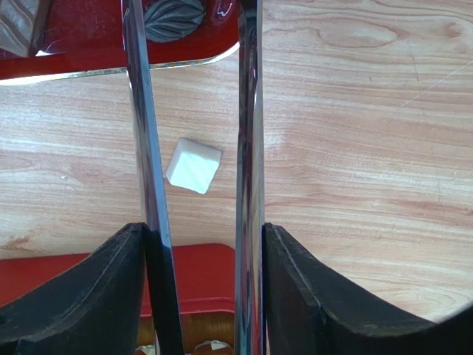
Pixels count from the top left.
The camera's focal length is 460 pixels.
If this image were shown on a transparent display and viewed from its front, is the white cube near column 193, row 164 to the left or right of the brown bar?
right
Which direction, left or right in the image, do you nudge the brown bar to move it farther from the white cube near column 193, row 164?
left
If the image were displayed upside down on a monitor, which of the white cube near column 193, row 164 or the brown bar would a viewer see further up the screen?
the white cube
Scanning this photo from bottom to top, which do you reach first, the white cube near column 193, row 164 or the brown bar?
the white cube
